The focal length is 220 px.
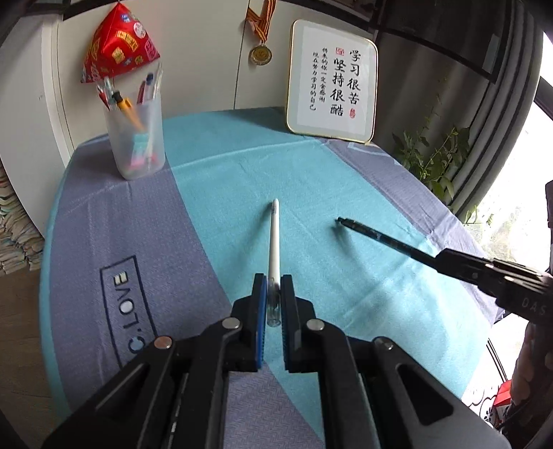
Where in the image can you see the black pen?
(383, 239)

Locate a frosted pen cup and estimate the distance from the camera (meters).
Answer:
(137, 142), 0.202 meters

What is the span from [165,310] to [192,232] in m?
0.078

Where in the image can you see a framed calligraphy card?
[333,85]

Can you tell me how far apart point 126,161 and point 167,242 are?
123mm

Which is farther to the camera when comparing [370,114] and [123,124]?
[370,114]

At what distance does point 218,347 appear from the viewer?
66mm

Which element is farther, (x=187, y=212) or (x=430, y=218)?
(x=430, y=218)

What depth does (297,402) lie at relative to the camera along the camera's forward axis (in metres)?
0.113

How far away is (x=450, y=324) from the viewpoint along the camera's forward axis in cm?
16.4

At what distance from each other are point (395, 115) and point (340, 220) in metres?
0.772

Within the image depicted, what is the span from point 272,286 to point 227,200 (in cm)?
13.4

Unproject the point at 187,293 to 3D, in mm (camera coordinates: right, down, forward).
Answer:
(-69, 53, 155)

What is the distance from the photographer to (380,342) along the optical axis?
2.61 inches

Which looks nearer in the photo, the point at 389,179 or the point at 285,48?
the point at 389,179

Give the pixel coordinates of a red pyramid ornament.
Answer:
(119,49)

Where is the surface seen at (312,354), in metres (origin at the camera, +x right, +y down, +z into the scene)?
(0.013, 0.047, 0.069)

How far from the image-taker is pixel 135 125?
0.611 ft

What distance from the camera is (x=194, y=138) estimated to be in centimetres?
30.9

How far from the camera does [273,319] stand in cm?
11.4

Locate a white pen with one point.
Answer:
(274, 239)

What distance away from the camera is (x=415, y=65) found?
1.794ft
